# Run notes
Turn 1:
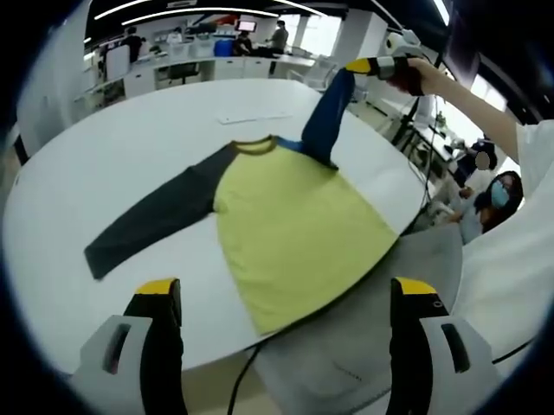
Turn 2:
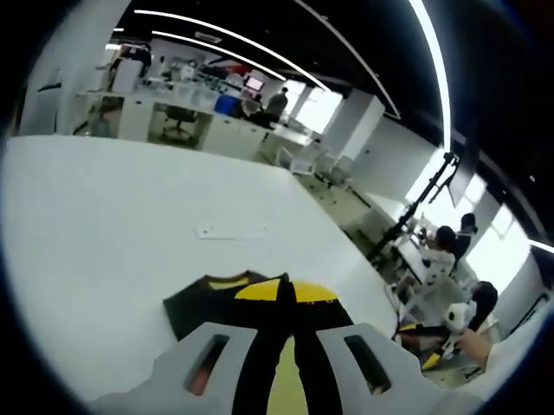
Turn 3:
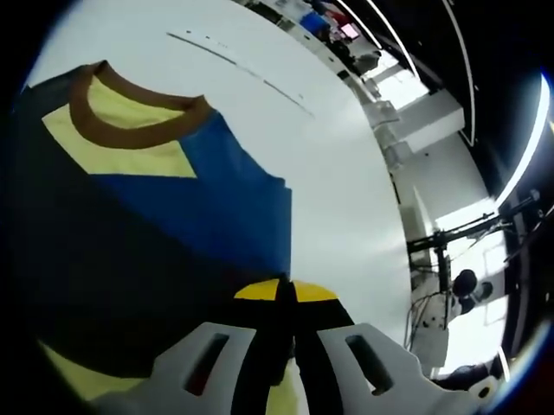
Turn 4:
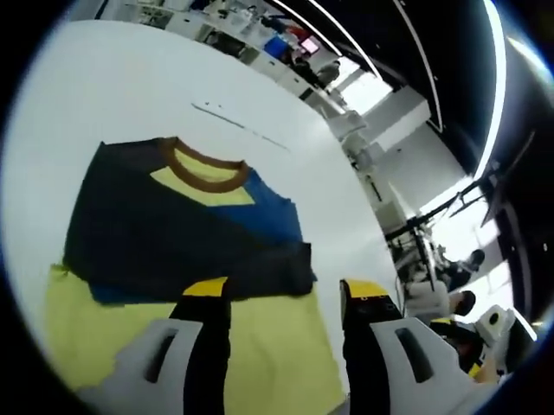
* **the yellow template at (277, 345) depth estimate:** 7 inches
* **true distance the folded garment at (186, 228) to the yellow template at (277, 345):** 7 inches
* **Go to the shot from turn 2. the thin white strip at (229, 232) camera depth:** 22 inches
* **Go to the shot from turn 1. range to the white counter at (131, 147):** 16 inches
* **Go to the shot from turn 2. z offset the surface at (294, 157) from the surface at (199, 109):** 22 inches
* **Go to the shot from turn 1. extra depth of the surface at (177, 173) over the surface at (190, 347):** 8 inches
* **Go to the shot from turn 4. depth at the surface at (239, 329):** 6 inches
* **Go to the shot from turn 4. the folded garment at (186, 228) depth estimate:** 7 inches
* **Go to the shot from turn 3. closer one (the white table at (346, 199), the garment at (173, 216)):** the garment
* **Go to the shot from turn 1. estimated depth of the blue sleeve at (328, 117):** 15 inches
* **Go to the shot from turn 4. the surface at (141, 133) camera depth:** 7 inches
